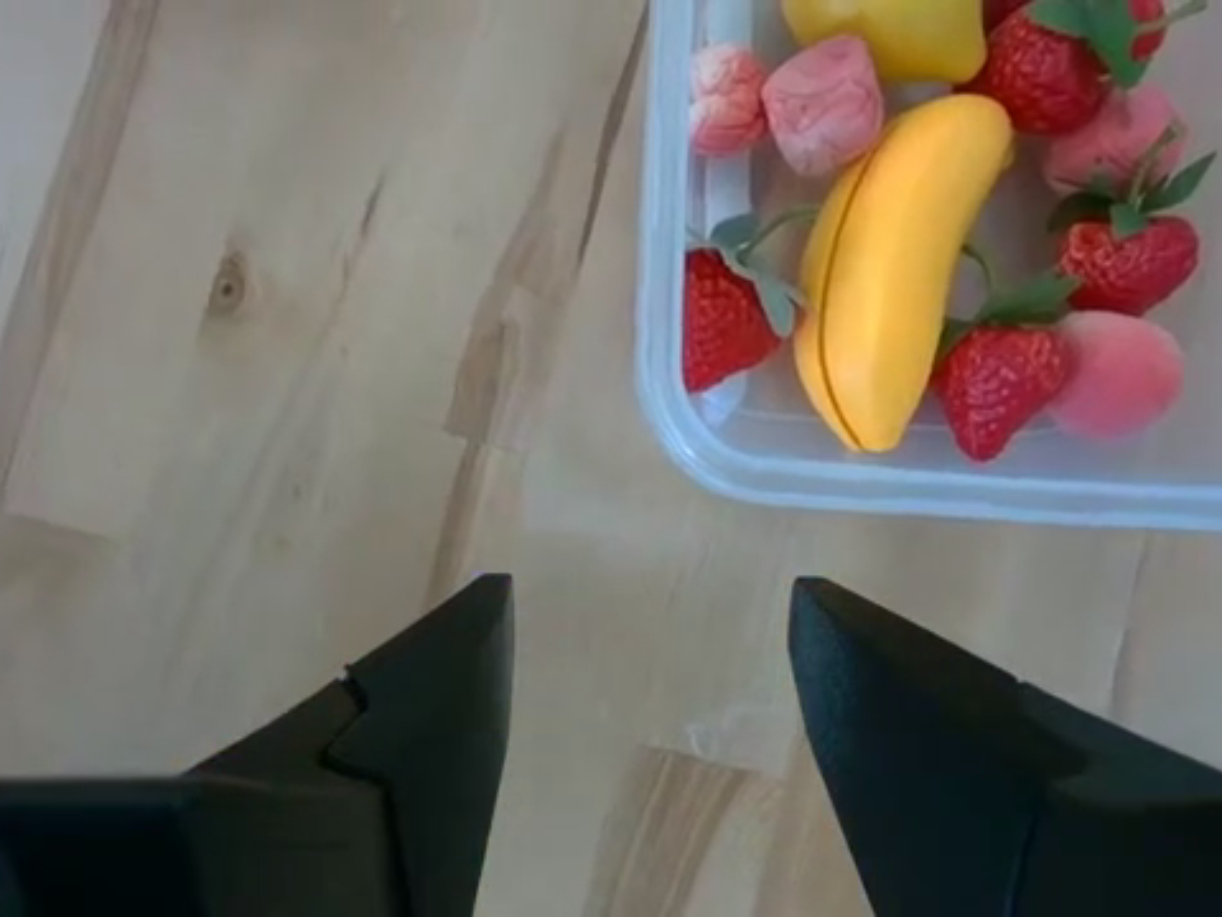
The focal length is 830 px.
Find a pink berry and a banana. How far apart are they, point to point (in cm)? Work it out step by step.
Pink berry: at (1118, 396), depth: about 20.4 cm
Banana: at (897, 215), depth: about 19.4 cm
Gap across the image: about 7.3 cm
Depth gap = 20.4 - 19.4 = 1.0 cm
Total distance = sqrt(gap across the image^2 + depth gap^2) = sqrt(7.3^2 + 1.0^2) = 7.4 cm
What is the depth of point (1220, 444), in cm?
23.9
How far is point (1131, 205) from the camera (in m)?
0.21
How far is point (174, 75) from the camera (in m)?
0.21
